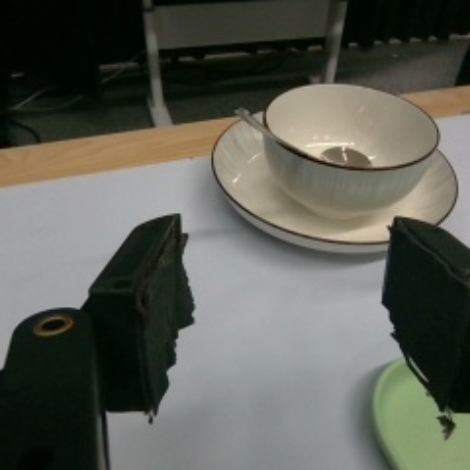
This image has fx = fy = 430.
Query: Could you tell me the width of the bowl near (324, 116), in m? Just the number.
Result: 0.107
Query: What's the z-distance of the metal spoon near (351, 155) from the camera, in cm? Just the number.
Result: 32.5
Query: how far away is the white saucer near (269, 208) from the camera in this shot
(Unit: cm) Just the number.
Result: 31.4
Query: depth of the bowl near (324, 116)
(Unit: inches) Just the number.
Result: 12.7
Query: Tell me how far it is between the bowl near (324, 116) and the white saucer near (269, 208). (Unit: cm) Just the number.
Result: 8.3
